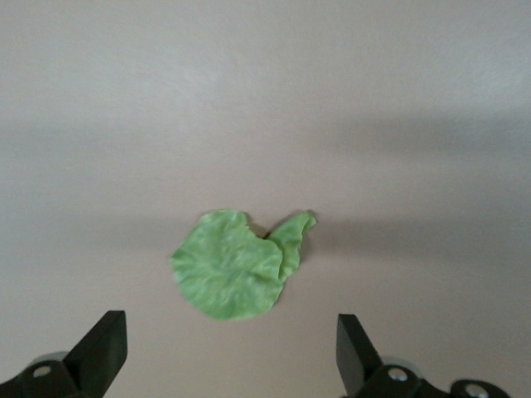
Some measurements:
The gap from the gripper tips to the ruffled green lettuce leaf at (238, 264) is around 16.8cm.
